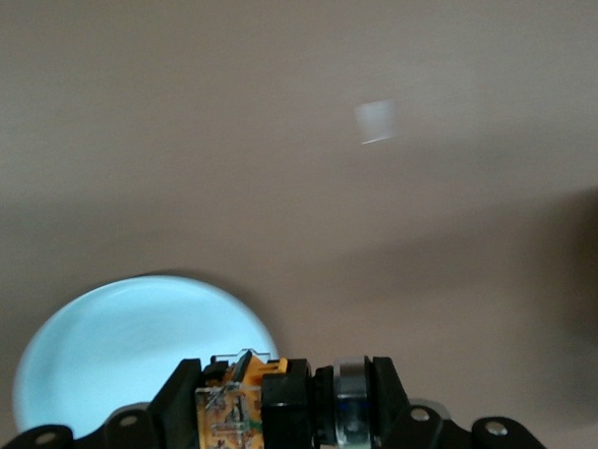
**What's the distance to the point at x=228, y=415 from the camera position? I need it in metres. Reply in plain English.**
The depth is 0.140 metres.

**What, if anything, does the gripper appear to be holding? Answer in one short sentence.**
The gripper does not appear to be holding anything.

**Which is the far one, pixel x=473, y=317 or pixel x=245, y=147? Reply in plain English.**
Probably pixel x=473, y=317.

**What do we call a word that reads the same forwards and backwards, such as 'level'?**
A palindrome

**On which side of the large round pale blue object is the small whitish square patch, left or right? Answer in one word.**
Right

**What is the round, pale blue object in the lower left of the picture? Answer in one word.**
Dish

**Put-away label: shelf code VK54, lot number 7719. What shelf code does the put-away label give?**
VK54

